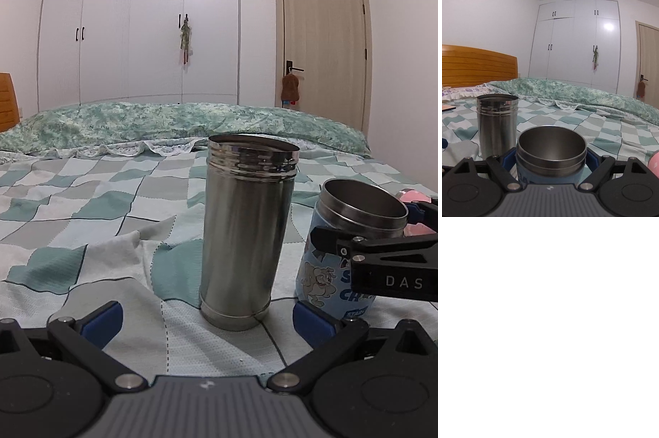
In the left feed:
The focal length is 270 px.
<question>Find which of the bed located at (31,231) and the tall steel cylinder located at (245,234) lies farther from the camera. Answer in JSON.</question>
<answer>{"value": "bed"}</answer>
<question>Tell me how wide the tall steel cylinder located at (245,234) is. Report lengths in cm. Answer in JSON.</question>
<answer>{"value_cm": 5.8}</answer>
<question>What's the as-the-crow-flies distance from the bed located at (31,231) to the tall steel cylinder located at (245,234) in cm? Answer in JSON.</question>
<answer>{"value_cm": 37.3}</answer>
